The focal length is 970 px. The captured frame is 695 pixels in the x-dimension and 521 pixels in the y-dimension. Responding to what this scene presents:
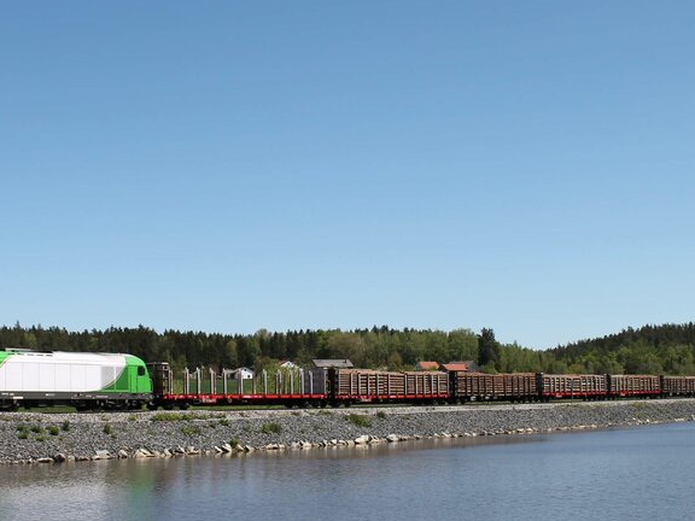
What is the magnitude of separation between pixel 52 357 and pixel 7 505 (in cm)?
2780

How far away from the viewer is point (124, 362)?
193 feet

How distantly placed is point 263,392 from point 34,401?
1863 cm

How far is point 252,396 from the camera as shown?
64721 millimetres

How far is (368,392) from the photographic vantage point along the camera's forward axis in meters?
73.1

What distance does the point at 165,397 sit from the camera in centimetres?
6115

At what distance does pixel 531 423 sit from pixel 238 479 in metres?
42.3

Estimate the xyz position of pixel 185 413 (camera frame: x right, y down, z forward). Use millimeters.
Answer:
(-9094, 8591, 53990)

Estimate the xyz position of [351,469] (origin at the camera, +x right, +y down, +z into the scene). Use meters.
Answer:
(0.18, 8.67, 39.65)

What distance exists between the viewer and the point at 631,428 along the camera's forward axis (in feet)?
250

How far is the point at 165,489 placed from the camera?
3228cm

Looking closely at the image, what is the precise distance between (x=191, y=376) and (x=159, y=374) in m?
8.13

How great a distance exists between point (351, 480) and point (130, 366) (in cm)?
2753

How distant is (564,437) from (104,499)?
43128mm

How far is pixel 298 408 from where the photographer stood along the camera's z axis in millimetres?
64618

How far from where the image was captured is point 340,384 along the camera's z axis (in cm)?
7047

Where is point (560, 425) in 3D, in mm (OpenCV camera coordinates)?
(16716, 12966, 75465)

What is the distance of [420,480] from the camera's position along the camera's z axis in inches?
1392
